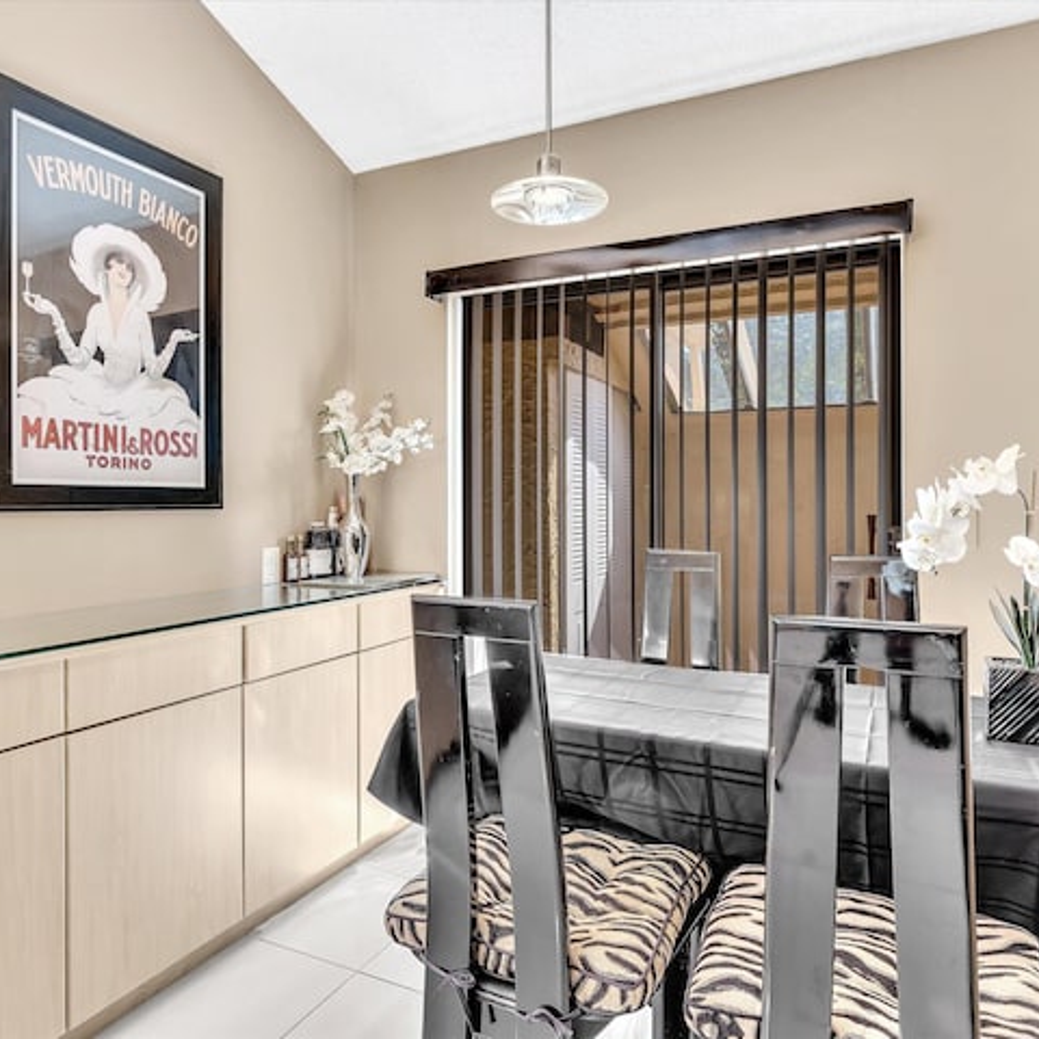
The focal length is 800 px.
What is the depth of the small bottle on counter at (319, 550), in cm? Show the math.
Edge pixels: (322, 523), (320, 578)
Actual size ≈ 22.2 cm
Apparent size = √((322 − 320)² + (578 − 523)²) = 55 px
Distance from the camera = focal length × actual size ÷ apparent size = 800 × 22.2 ÷ 55 = 322.9 cm
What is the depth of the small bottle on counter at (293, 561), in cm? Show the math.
Edge pixels: (292, 534), (292, 582)
Actual size ≈ 18.8 cm
Apparent size = 582 − 534 = 48 px
Distance from the camera = focal length × actual size ÷ apparent size = 800 × 18.8 ÷ 48 = 313.3 cm
